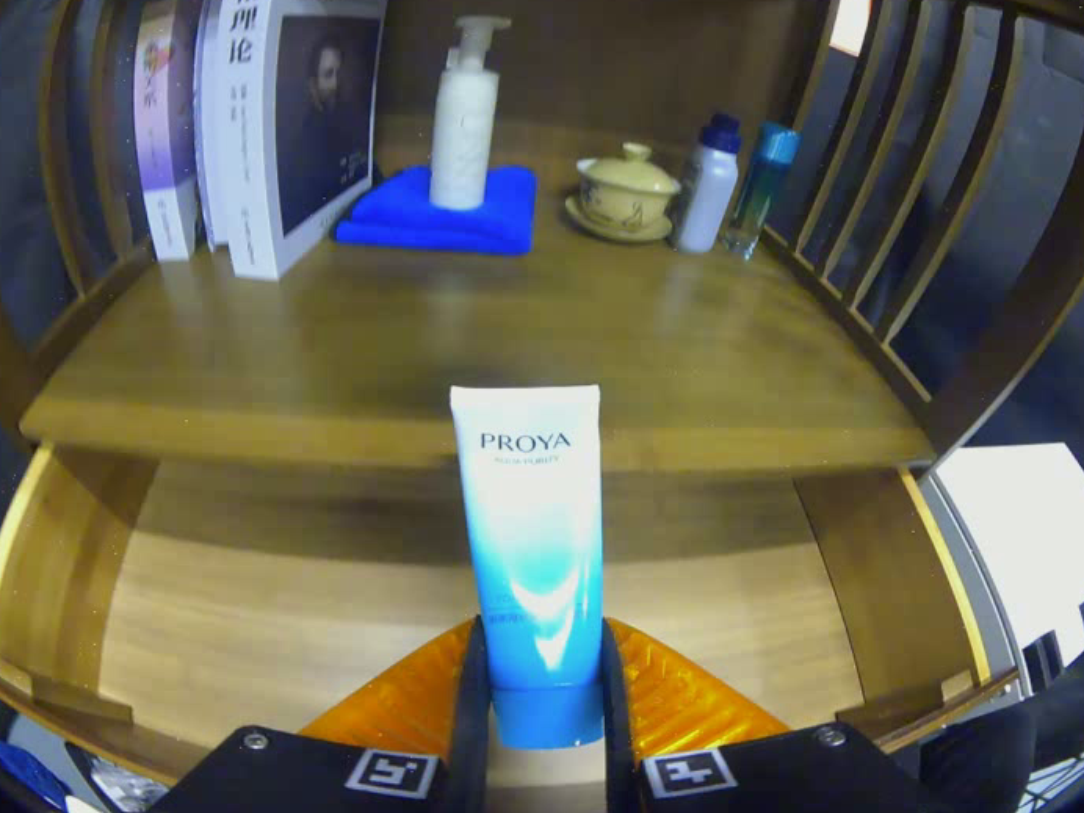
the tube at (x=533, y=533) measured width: 1.2 inches
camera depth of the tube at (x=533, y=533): 4.5 inches
